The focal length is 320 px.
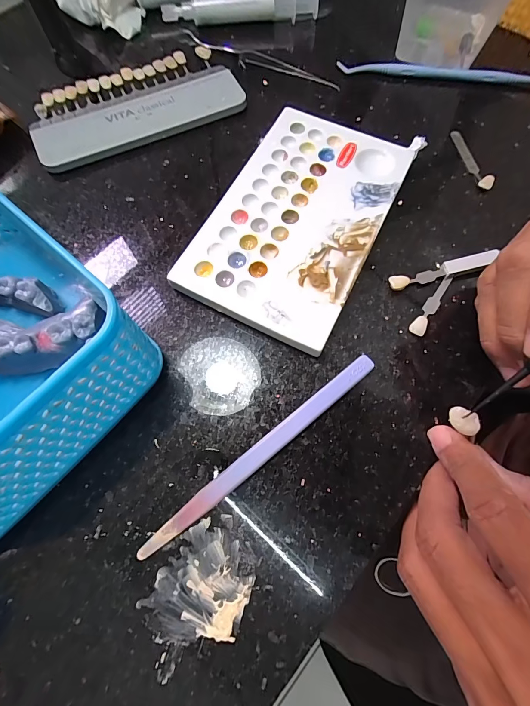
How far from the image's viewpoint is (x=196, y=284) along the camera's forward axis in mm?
177

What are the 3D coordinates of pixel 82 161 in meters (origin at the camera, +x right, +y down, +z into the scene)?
(-0.123, -0.129, 0.217)

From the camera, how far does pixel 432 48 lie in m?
0.251

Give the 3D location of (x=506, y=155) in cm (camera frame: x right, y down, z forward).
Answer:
(16.7, -13.6, 22.4)

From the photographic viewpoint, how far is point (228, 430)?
0.532 feet

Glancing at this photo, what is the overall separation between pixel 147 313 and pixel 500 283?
0.555ft

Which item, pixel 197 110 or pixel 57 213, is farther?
pixel 197 110

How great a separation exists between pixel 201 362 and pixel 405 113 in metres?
0.242

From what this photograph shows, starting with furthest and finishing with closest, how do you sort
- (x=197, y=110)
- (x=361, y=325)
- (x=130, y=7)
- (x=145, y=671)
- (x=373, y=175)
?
(x=130, y=7) > (x=197, y=110) > (x=373, y=175) > (x=361, y=325) > (x=145, y=671)

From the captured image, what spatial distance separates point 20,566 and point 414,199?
11.39 inches

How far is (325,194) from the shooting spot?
0.199 metres

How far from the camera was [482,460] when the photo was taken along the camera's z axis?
13.6cm

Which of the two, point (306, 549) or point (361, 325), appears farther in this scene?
point (361, 325)

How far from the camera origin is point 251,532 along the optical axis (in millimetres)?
147

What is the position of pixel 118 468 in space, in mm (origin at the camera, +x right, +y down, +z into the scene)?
(-70, 56, 155)

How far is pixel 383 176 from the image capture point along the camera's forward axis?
0.203 metres

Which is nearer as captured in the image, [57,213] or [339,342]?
[339,342]

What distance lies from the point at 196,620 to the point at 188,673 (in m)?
0.017

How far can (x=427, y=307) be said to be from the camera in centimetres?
18.3

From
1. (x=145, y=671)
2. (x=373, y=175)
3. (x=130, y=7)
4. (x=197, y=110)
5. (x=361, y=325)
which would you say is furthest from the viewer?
(x=130, y=7)

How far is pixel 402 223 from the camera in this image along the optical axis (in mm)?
205

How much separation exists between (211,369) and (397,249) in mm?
134

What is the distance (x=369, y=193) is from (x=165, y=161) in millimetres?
139
